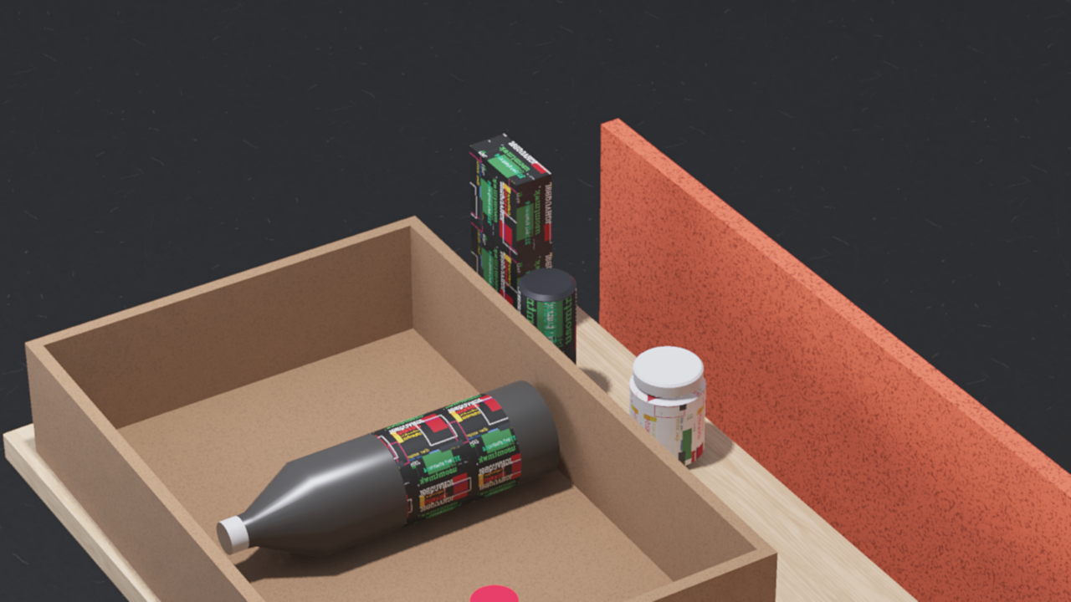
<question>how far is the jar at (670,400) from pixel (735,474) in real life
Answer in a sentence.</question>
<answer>The Euclidean distance from pixel (735,474) to the jar at (670,400) measures 0.10 meters.</answer>
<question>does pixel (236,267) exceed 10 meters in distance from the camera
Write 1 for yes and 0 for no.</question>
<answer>0</answer>
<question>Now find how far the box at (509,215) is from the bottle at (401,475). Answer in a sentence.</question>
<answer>Between the bottle at (401,475) and the box at (509,215), the distance is 0.32 meters.</answer>
